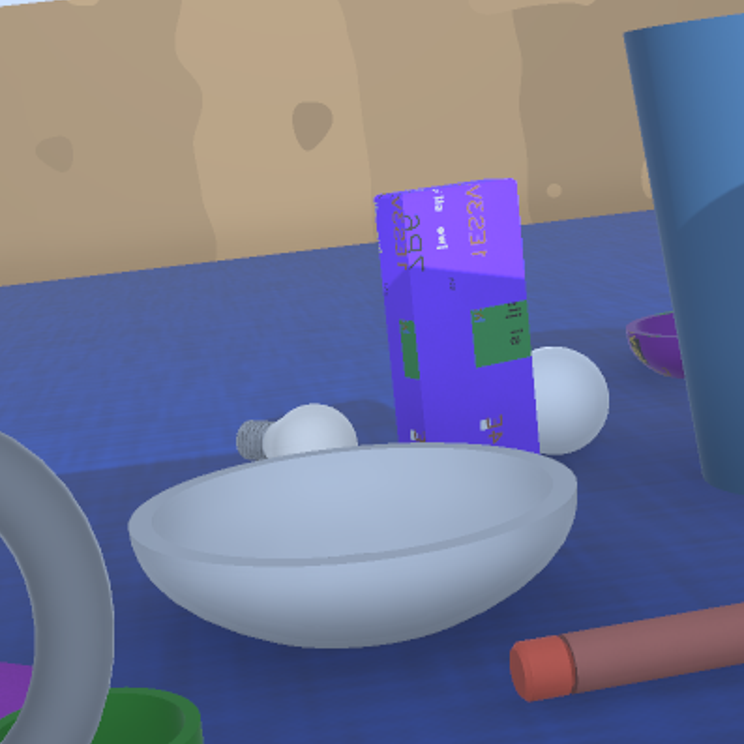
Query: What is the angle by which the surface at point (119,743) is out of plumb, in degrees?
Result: 1 degree.
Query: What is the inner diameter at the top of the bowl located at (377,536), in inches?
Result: 3.3 in.
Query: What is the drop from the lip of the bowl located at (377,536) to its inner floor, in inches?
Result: 0.8 in.
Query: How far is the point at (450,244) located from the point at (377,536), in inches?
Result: 2.9 in.
